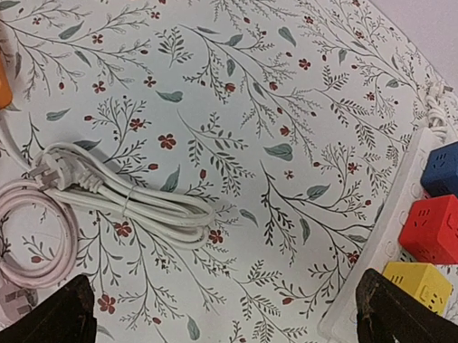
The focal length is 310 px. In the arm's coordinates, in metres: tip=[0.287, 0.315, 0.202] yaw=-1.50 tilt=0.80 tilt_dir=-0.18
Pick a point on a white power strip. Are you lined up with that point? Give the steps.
White power strip: at (338, 326)
Going straight down, the gripper lands at: (174, 259)
Offset right in the image: about 0.157 m
Offset up in the image: about -0.079 m
Image right, in the arm's axes = (cos(yaw), sin(yaw)) = (cos(-1.50), sin(-1.50)) = (0.071, -0.997)
Image up, in the arm's axes = (-sin(yaw), cos(yaw)) = (0.997, 0.071)
Move = offset right * image right + offset up * image up = 0.157 * (0.071, -0.997) + (-0.079) * (0.997, 0.071) = (-0.068, -0.162) m
New position = tip + move = (0.287, 0.315) + (-0.068, -0.162) = (0.219, 0.153) m
Length of the move = sqrt((-0.068)^2 + (-0.162)^2) = 0.176 m
Lined up (within 0.02 m)? 0.176 >= 0.02, so no
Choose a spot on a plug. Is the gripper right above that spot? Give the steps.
Plug: at (9, 300)
Going straight down, the gripper lands at: (174, 259)
Offset right in the image: about -0.151 m
Offset up in the image: about -0.046 m
Image right, in the arm's axes = (cos(yaw), sin(yaw)) = (cos(-1.50), sin(-1.50)) = (0.071, -0.997)
Image up, in the arm's axes = (-sin(yaw), cos(yaw)) = (0.997, 0.071)
Move = offset right * image right + offset up * image up = -0.151 * (0.071, -0.997) + (-0.046) * (0.997, 0.071) = (-0.057, 0.147) m
New position = tip + move = (0.287, 0.315) + (-0.057, 0.147) = (0.230, 0.462) m
Length of the move = sqrt((-0.057)^2 + 0.147^2) = 0.158 m
Lined up (within 0.02 m)? 0.158 >= 0.02, so no
